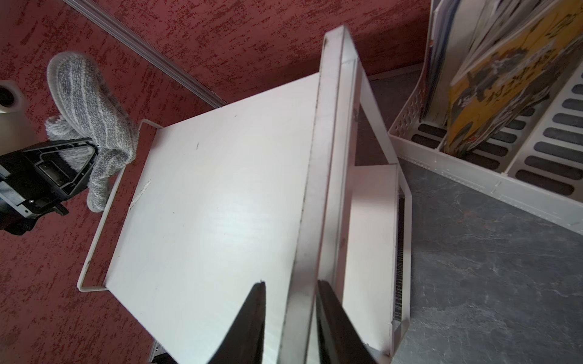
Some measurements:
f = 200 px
- For alignment with the grey striped cloth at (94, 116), is a left correction of the hand required? Answer yes or no.
- Yes
- Measured only along the gripper's pointing direction, how far away from the fingertips is the grey striped cloth? No need to be exact.
- About 6 inches
